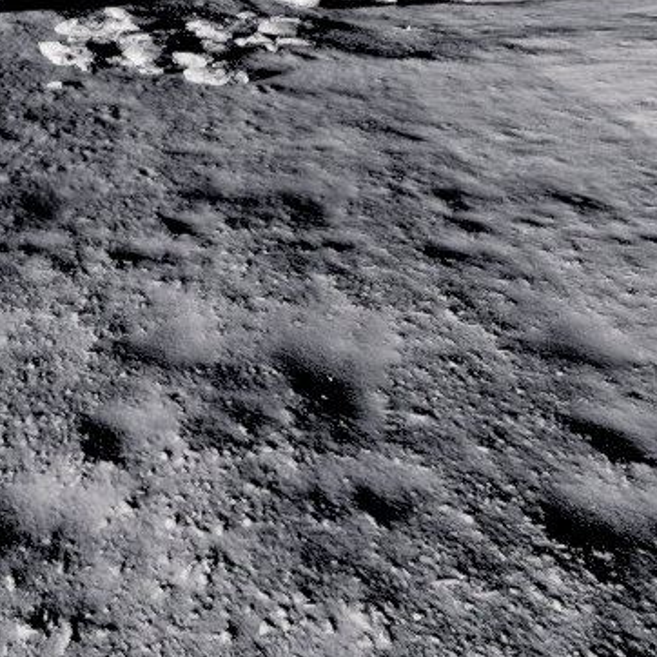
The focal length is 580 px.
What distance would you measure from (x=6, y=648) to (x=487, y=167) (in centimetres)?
962

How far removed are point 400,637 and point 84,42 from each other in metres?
18.0

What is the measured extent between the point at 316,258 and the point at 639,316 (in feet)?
12.1

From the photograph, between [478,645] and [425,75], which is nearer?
[478,645]

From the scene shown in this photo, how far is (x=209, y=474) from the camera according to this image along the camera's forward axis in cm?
460

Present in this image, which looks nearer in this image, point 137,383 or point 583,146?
point 137,383

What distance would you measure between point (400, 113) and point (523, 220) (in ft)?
19.2

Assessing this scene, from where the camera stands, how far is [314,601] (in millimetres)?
3795

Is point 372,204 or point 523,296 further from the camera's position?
point 372,204

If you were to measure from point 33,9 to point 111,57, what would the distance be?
729 centimetres

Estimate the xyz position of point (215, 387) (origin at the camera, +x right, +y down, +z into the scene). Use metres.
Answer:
(-1.08, 0.53, 5.47)

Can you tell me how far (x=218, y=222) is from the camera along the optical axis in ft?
27.3

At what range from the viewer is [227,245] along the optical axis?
25.4ft

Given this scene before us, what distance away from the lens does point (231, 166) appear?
1029cm

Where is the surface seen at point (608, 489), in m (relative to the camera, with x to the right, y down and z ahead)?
(2.05, 1.16, 4.63)

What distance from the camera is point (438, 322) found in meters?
6.40

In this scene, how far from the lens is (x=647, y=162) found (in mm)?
10169

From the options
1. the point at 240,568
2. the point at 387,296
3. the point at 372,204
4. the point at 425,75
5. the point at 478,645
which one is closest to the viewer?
the point at 478,645

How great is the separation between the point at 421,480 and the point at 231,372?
2.06 m

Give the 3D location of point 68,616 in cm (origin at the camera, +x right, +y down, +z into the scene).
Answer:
(-162, 176, 366)

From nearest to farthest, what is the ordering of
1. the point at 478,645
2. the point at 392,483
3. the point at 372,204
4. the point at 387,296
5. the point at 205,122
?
the point at 478,645 < the point at 392,483 < the point at 387,296 < the point at 372,204 < the point at 205,122

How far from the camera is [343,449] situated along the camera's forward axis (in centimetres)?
487

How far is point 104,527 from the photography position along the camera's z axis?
4.17m
